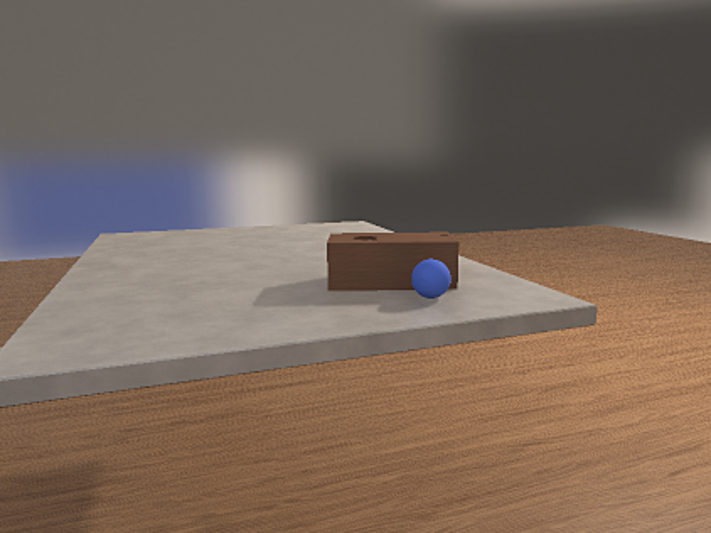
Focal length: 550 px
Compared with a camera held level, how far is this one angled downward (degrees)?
Around 12°

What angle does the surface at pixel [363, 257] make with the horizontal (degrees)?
Around 90°

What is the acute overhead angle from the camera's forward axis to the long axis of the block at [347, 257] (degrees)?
Around 89°

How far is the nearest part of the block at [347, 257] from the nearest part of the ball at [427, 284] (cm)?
Around 2.0 cm

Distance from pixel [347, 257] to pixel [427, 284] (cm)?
Around 13.7 cm

